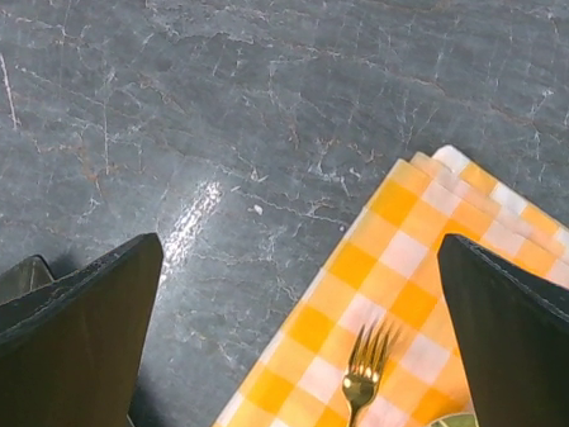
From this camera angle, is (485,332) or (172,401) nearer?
(485,332)

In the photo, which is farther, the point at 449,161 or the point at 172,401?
the point at 172,401

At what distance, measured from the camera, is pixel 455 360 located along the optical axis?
338mm

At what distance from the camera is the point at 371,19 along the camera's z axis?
0.365 metres

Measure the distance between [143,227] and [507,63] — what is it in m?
0.298

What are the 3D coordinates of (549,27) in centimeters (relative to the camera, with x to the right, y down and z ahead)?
(19.5, -13.7, 34.5)

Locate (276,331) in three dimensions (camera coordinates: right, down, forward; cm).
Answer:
(-0.5, 8.4, 36.4)

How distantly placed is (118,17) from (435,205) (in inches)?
11.46

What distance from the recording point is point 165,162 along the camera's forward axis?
15.11 inches

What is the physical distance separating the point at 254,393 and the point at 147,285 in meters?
0.241

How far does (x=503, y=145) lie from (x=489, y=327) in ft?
0.886

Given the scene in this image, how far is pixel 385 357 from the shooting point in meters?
0.345

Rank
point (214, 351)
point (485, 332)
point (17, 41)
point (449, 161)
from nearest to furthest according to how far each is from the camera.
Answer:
1. point (485, 332)
2. point (449, 161)
3. point (214, 351)
4. point (17, 41)

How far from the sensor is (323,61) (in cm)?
36.9

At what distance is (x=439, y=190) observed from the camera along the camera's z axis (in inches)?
13.50

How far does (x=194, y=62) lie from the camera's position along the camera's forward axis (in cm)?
38.5

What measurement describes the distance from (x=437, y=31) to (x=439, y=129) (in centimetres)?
7.6

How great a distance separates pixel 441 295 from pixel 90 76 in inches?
12.51

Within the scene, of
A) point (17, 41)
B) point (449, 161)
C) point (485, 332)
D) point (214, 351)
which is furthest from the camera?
point (17, 41)

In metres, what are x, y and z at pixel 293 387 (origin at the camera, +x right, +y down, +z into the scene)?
(0.007, 0.121, 0.354)

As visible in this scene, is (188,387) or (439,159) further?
(188,387)

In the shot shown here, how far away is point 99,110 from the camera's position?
395 mm

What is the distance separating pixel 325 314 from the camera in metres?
0.352
